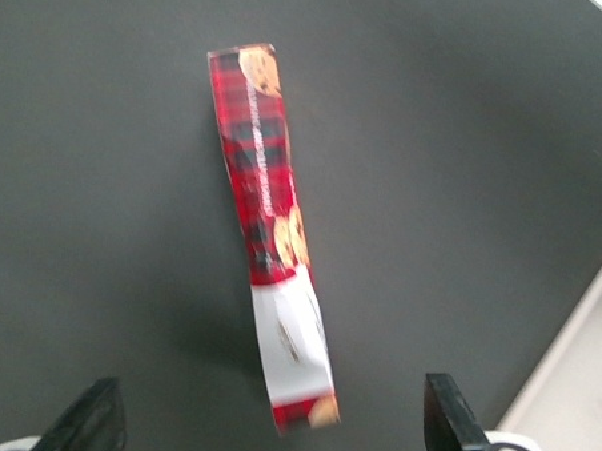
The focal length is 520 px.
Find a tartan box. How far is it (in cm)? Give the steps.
Pixel: (267, 206)
Opposite edges: (239, 48), (306, 425)
Span in pixels = √((306 - 239)² + (425 - 48)²) = 383 px
Actual span ≈ 23.7 cm
Distance from the camera = focal length · actual span / span in pixels = 520 · 23.7 / 383 = 32.2 cm
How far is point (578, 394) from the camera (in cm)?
41.1
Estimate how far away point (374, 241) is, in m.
0.393
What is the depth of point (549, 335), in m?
0.409
